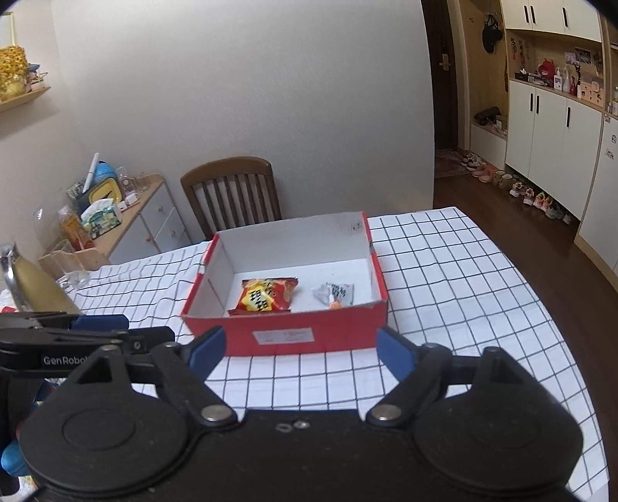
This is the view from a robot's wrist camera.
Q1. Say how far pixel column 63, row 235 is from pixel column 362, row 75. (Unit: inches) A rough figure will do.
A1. roughly 49 inches

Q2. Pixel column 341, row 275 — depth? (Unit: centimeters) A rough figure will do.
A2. Its depth is about 52 centimeters.

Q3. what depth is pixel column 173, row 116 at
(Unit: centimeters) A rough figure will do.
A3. Maybe 101 centimeters.

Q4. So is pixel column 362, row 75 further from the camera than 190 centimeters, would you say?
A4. no

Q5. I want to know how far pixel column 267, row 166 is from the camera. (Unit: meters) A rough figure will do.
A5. 1.06 meters.

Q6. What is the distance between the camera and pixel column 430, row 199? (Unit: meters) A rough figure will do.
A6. I'd estimate 1.36 meters.

